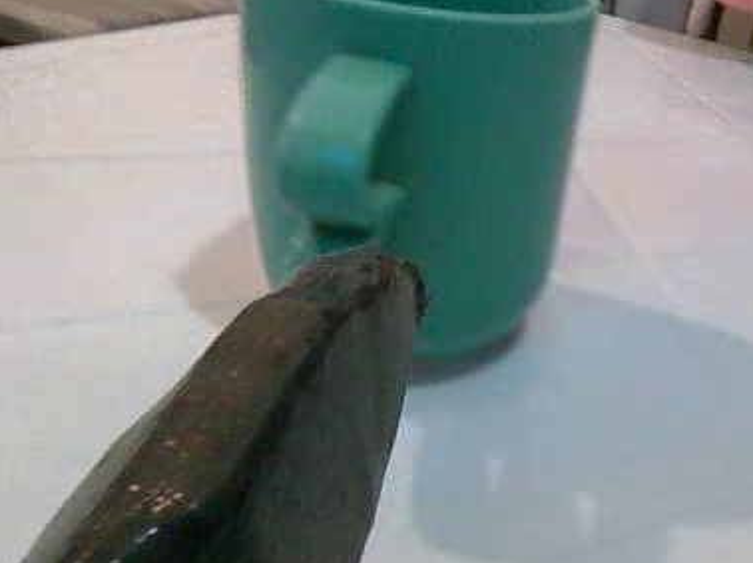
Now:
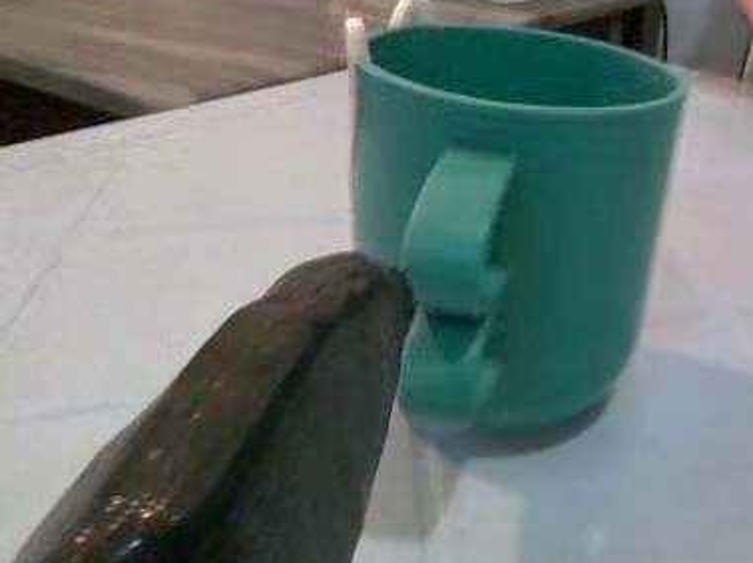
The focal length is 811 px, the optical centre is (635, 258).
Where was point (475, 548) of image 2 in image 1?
hidden
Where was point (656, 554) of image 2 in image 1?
[558, 483]
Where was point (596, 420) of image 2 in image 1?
[502, 355]
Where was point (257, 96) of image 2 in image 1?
[172, 29]
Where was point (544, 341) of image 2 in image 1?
[445, 264]
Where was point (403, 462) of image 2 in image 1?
hidden
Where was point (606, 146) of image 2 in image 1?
[507, 57]
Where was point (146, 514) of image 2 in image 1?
on the gripper
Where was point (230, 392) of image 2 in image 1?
on the gripper
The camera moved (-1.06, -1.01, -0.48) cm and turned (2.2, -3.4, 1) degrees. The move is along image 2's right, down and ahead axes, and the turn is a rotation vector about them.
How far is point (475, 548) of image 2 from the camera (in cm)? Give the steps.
Match in image 1: hidden, so can't triangulate
Depth ≈ 18.2 cm
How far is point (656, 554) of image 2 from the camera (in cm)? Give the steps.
Match in image 1: (558, 483)
Lens distortion: small
Corrected for the turn = (558, 483) rotated by (-2.2, 3.4, -1) degrees = (610, 517)
Disparity in x = 610 − 656 = -46 px
Pixels from centre = 610 − 635 = -25 px
Depth = (focal length × move right − pixels from centre × move ahead) ÷ disparity = (811 × (-1.06) − (-25) × (-0.48)) ÷ (-46) = (-859.66 − 12) ÷ (-46) = -871.66 ÷ (-46) = 18.9 cm
